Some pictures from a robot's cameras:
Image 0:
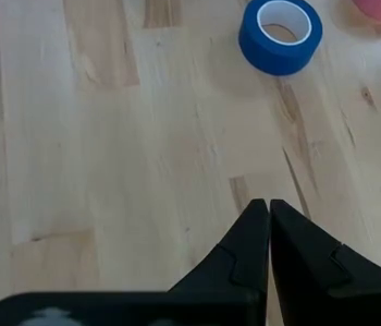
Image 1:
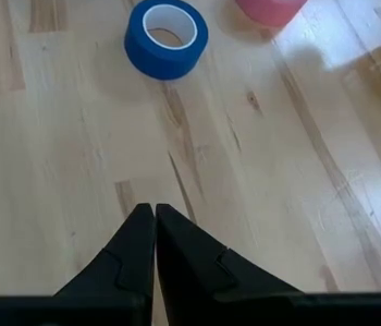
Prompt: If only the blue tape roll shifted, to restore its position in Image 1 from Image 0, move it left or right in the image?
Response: Left.

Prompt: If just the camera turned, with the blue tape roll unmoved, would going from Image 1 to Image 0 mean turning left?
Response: Yes.

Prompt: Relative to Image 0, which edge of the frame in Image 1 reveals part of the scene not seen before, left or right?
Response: Right.

